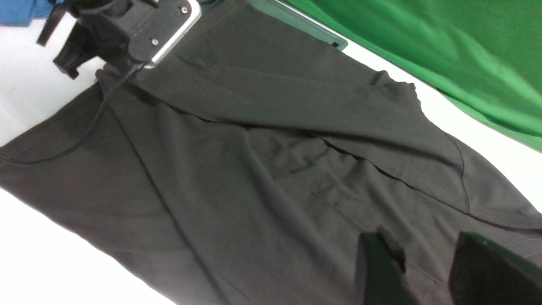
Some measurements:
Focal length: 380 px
Checking: how far is the spot at <452, 242> from the spot at <369, 214>?
A: 2.4 centimeters
B: 6.5 centimeters
C: 10.8 centimeters
D: 3.9 centimeters

C

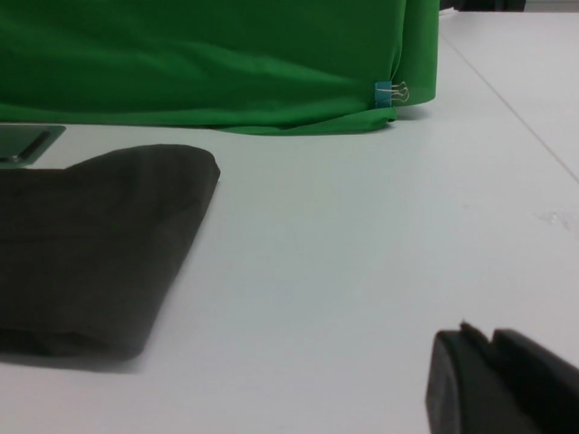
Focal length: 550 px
Checking: how far is the spot at <146, 339> from the spot at <30, 181>?
A: 9.5 centimeters
B: 26.9 centimeters
C: 16.0 centimeters

B

